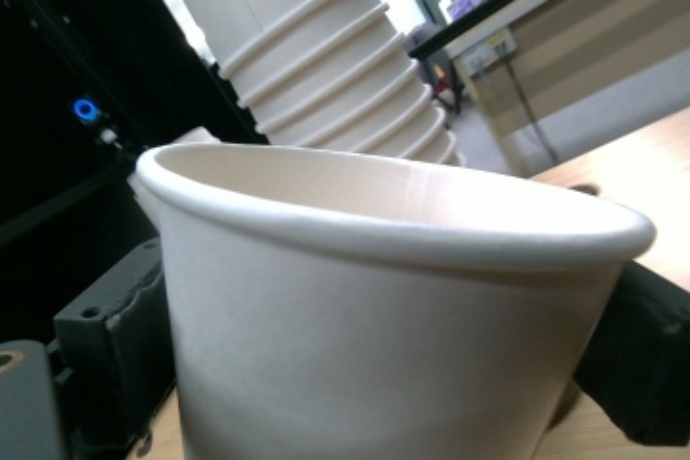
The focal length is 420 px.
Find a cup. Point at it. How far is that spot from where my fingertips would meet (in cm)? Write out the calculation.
Where the fingertips would meet: pixel (363, 254), depth ≈ 11.2 cm
Cup: pixel (376, 324), depth ≈ 4.9 cm
Forward = object depth - fingertip depth = 4.9 - 11.2 = -6.3 cm
Right of the fingertips ≈ -0.3 cm
Down from the fingertips ≈ 0.5 cm
Total distance = √(forward² + right² + down²) = √((-6.3)² + (-0.3)² + 0.5²) = 6.3 cm
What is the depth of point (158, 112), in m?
1.451
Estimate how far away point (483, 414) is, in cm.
5.7
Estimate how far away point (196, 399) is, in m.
0.067
